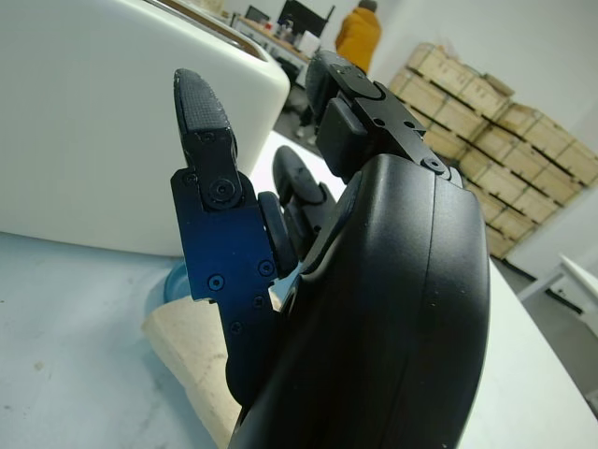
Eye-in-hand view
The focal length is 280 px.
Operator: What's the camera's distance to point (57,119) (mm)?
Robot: approximately 159 mm
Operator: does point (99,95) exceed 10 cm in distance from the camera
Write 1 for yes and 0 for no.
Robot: 1
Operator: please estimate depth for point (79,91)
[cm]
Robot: approximately 15.4 cm
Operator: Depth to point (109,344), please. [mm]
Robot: approximately 176 mm
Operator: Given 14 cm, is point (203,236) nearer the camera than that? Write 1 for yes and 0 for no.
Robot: 1
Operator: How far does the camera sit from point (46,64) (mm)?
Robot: approximately 142 mm
